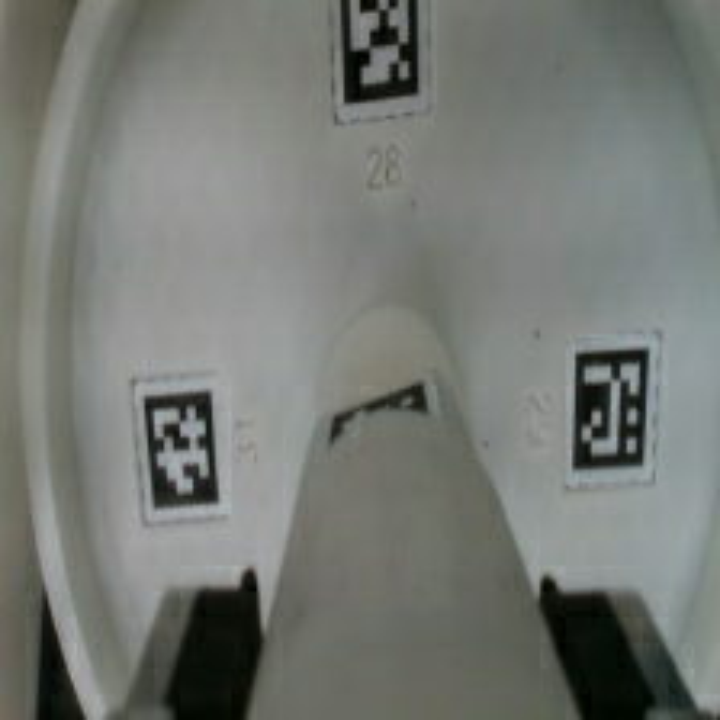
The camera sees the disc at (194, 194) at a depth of 14.0 centimetres.
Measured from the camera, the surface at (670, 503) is 14.7 centimetres away.
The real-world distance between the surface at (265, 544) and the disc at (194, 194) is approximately 6.1 centimetres.
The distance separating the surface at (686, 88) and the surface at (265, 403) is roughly 12.2 centimetres.
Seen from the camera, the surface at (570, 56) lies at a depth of 13.2 centimetres.
